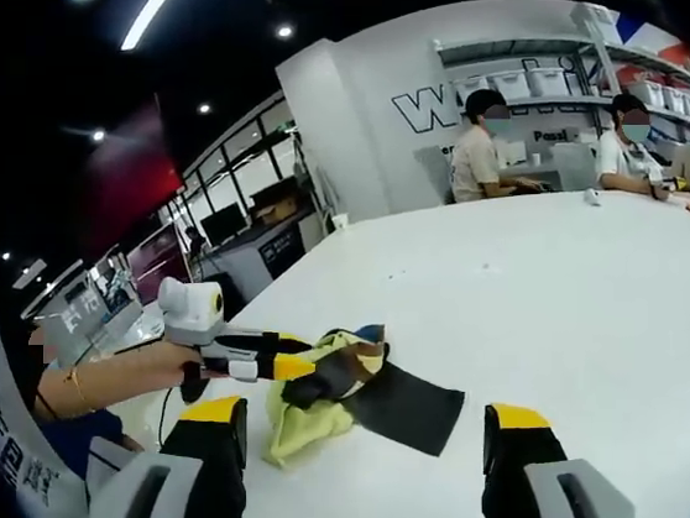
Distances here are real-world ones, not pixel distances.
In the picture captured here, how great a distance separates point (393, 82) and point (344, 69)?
1.800 feet

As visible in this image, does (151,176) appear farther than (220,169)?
No

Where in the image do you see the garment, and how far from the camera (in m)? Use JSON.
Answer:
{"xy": [330, 403], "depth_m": 0.306}

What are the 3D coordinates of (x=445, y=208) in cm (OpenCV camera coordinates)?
(41.8, -22.0, 103.3)

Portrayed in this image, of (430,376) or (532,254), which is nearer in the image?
(430,376)

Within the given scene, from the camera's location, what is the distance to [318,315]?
23.37 inches

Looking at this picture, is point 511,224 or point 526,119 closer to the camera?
point 511,224

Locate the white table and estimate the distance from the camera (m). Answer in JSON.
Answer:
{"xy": [565, 310], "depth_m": 0.306}

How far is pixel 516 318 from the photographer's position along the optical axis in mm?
348

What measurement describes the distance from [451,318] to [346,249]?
0.601m

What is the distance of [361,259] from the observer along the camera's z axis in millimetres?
826

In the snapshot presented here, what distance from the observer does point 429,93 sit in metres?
2.194

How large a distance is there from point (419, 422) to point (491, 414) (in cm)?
22.5

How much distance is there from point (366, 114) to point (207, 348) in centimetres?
286.7

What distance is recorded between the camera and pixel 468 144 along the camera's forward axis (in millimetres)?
1174

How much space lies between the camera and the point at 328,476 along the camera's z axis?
8.99 inches

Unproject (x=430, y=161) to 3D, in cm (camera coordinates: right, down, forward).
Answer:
(52.6, -62.3, 150.6)

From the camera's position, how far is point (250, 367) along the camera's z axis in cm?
26.0

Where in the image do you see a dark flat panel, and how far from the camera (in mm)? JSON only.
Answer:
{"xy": [411, 407], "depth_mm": 285}

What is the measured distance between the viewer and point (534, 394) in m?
0.219
